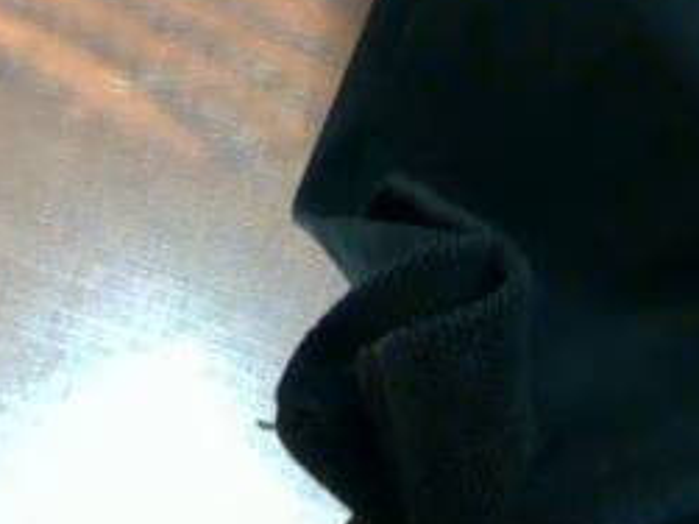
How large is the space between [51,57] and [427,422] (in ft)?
0.50

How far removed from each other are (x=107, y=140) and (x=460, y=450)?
14.5 centimetres

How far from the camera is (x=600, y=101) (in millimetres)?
215

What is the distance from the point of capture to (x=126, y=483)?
226 mm

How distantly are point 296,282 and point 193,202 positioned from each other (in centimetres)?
3.1

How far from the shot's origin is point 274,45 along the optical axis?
212 millimetres

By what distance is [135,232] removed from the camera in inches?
8.56

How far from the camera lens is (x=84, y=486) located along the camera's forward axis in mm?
226

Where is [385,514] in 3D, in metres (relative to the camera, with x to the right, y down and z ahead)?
(0.004, 0.025, 0.091)

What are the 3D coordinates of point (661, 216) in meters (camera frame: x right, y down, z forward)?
(0.077, -0.011, 0.216)

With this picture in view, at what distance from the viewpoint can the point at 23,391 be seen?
0.730 feet

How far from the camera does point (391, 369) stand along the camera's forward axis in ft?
0.31

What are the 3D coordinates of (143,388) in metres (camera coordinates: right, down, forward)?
(-0.049, 0.030, 0.223)

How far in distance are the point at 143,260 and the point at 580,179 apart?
10.6 cm

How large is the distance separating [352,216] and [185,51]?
0.05 meters

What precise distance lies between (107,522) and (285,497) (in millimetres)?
44

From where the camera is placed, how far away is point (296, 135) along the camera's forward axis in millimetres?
215

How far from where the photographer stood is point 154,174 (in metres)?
0.21
